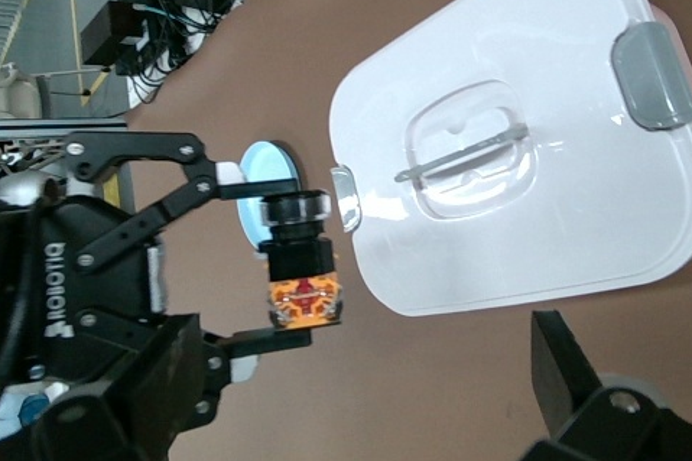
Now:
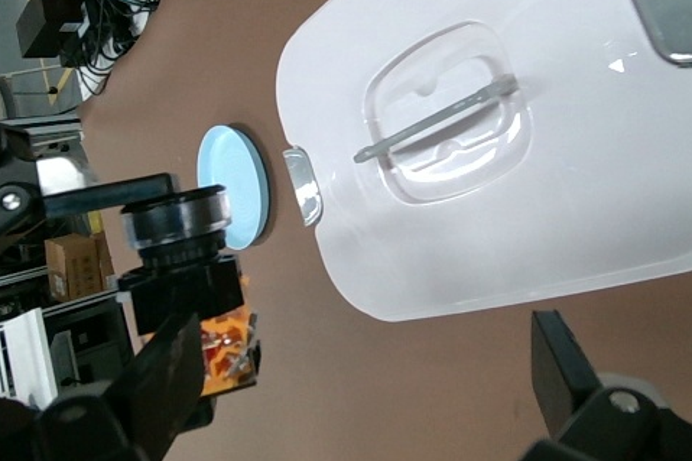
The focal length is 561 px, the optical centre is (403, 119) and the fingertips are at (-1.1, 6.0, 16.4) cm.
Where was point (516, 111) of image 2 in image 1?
[526, 152]
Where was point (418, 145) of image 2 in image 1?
[446, 172]
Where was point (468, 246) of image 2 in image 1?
[480, 255]
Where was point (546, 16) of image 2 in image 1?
[553, 83]
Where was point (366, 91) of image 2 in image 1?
[406, 126]
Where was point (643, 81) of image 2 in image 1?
[620, 138]
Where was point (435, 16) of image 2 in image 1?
[467, 72]
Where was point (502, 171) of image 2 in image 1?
[510, 198]
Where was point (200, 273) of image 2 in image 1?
[309, 246]
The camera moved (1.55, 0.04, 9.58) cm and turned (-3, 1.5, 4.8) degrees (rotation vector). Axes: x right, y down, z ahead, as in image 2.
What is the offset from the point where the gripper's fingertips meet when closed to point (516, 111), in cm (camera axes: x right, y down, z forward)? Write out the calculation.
In image 1: (526, 152)
Lens distortion: small
Without the rotation = (526, 152) rotated by (3, -1.5, -4.8) degrees = (512, 113)
Disparity in x = 512 − 516 = -4 px, too small to triangulate
Estimated depth ≈ 31.1 cm
Right of the camera = (x − centre x) × depth ÷ focal length = (516 − 403) × 31.1 ÷ 561 = 6.3 cm
Down from the camera = (y − centre y) × depth ÷ focal length = (111 − 119) × 31.1 ÷ 561 = -0.4 cm
From the fingertips = (right, down, depth) − fingertips = (6.3, -0.4, 31.1) − (-1.1, 6.0, 16.4) = (7.4, -6.4, 14.7) cm
Between the fingers? no
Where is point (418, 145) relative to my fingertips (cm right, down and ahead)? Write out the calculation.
In image 1: (446, 172)
Lens distortion: small
Without the rotation = (446, 172) rotated by (3, -1.5, -4.8) degrees = (434, 139)
Disparity in x = 434 − 418 = 16 px
Pixels from centre = 434 − 403 = 31 px
Depth = (focal length × move right − pixels from centre × move ahead) ÷ disparity = (561 × 1.55 − 31 × 9.58) ÷ 16 = (869.55 − 296.98) ÷ 16 = 572.57 ÷ 16 = 35.8 cm
Right of the camera = (x − centre x) × depth ÷ focal length = (418 − 403) × 35.8 ÷ 561 = 1.0 cm
Down from the camera = (y − centre y) × depth ÷ focal length = (145 − 119) × 35.8 ÷ 561 = 1.7 cm
From the fingertips = (right, down, depth) − fingertips = (1.0, 1.7, 35.8) − (-1.1, 6.0, 16.4) = (2.1, -4.3, 19.4) cm
Between the fingers? no
